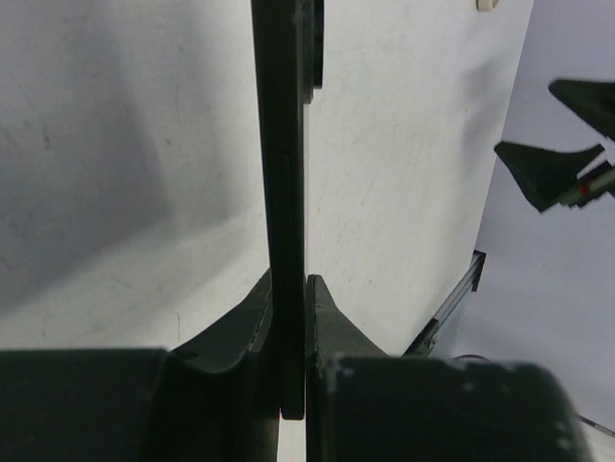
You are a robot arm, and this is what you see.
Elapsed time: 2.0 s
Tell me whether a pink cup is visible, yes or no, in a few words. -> No, there isn't one.
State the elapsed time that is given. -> The elapsed time is 2.0 s.
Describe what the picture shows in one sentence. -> A close-up view past dark gripper parts shows a pale, speckled surface with soft shadows, and some blurry dark objects off to the right.
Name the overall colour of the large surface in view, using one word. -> Grey
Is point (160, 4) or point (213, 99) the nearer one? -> Point (160, 4)
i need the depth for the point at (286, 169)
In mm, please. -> 79 mm
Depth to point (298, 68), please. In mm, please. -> 68 mm
